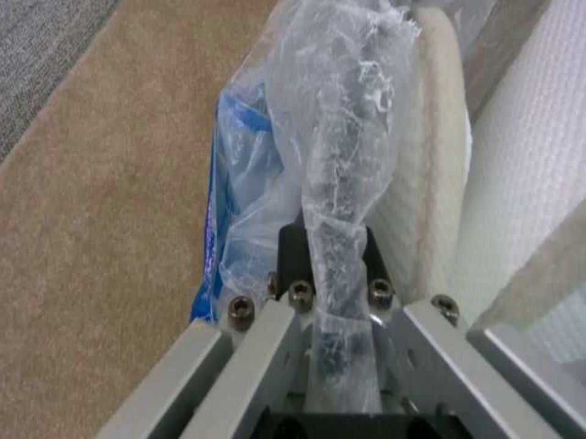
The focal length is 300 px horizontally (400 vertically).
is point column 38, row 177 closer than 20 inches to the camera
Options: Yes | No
Yes
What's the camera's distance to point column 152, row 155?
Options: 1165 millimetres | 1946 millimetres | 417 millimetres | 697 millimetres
417 millimetres
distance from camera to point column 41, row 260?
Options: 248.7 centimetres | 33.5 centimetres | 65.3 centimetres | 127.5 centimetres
33.5 centimetres
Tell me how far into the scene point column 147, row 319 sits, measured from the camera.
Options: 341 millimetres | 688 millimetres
341 millimetres
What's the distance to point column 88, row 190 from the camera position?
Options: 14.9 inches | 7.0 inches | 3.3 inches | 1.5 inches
14.9 inches
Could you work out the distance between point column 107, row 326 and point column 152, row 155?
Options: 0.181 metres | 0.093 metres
0.181 metres
